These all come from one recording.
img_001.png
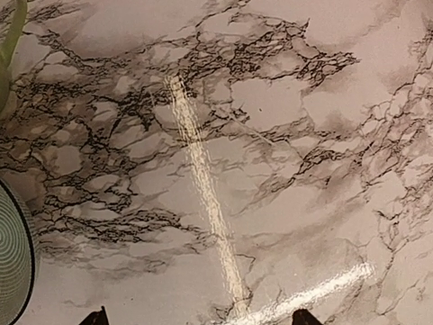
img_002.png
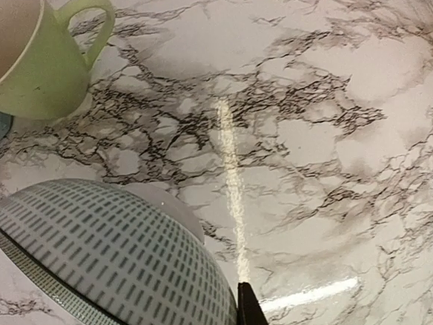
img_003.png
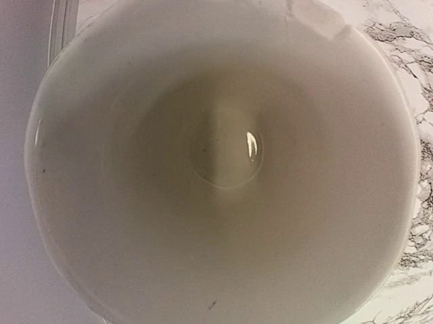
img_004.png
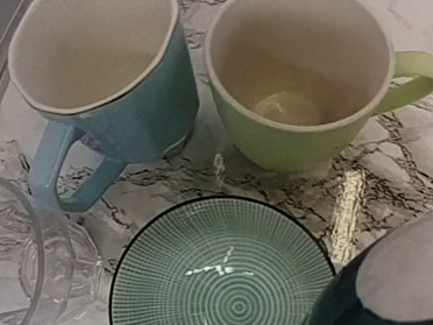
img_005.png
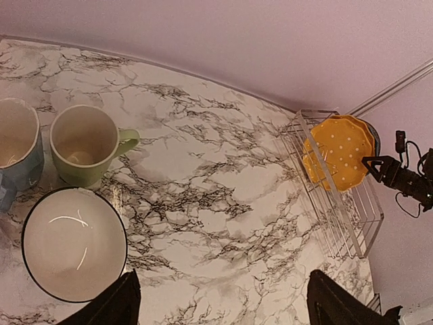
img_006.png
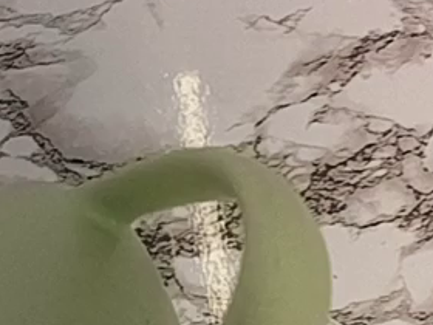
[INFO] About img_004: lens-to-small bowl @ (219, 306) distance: 21.7 cm
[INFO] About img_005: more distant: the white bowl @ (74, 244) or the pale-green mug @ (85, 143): the pale-green mug
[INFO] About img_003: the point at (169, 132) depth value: 9.2 cm
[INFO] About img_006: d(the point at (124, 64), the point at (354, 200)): 13.0 cm
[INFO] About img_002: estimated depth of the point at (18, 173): 19.1 cm
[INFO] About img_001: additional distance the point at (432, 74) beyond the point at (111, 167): 5.6 cm
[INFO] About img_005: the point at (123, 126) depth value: 36.1 cm
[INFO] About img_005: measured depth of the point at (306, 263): 48.1 cm
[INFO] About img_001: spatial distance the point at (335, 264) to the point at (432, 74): 22.3 cm
